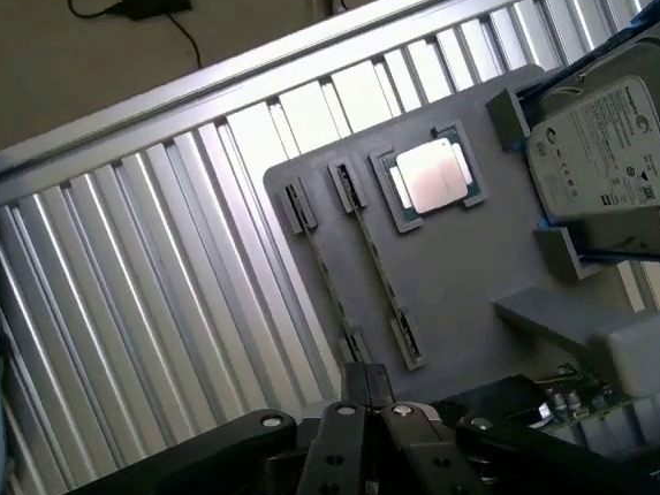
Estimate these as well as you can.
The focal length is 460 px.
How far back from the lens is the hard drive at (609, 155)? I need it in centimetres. The hard drive at (609, 155) sits about 22.6 cm away.
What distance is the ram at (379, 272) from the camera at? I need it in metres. Looks like 0.312 m.
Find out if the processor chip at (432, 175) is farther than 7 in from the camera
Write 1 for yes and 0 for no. 1
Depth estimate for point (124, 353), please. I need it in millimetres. Depth: 323 mm.
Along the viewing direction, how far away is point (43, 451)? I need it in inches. The depth is 12.8 in.
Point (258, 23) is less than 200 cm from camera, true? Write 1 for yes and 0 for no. 1
